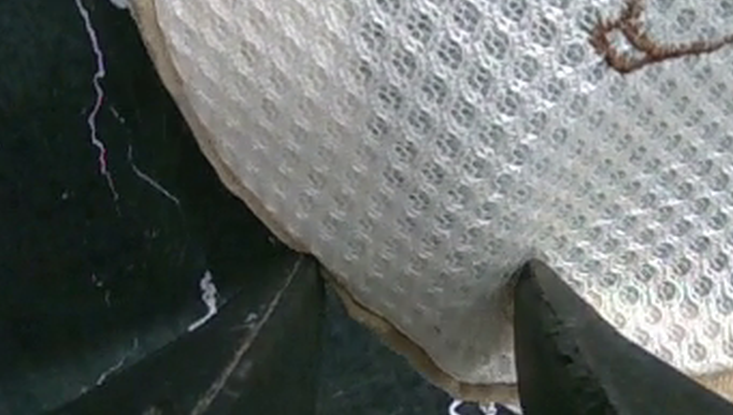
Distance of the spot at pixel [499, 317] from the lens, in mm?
Roughly 148 mm from the viewpoint.

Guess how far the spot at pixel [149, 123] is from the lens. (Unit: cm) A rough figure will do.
Estimated at 15 cm.

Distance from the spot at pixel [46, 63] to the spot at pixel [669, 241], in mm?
My estimate is 98 mm.

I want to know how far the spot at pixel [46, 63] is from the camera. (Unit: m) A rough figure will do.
Somewhere near 0.14 m.

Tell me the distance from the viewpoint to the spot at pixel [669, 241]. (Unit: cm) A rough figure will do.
14 cm or so.

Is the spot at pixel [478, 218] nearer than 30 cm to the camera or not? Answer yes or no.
Yes

